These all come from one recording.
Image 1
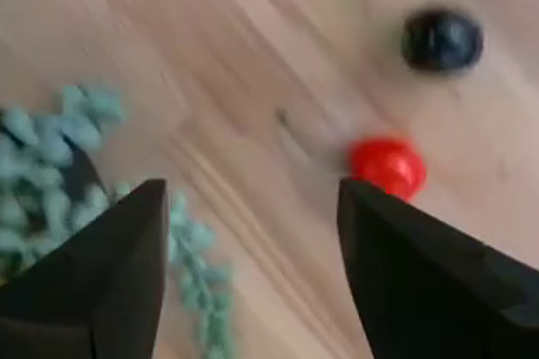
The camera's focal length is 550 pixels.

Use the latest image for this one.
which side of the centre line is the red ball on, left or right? right
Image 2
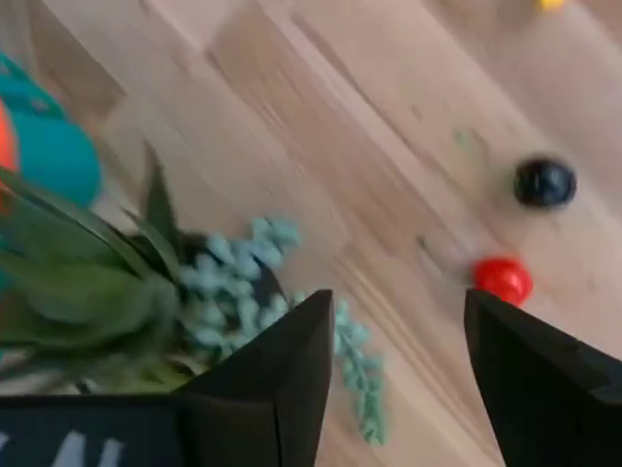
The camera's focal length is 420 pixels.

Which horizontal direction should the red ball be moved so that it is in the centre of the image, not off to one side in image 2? left
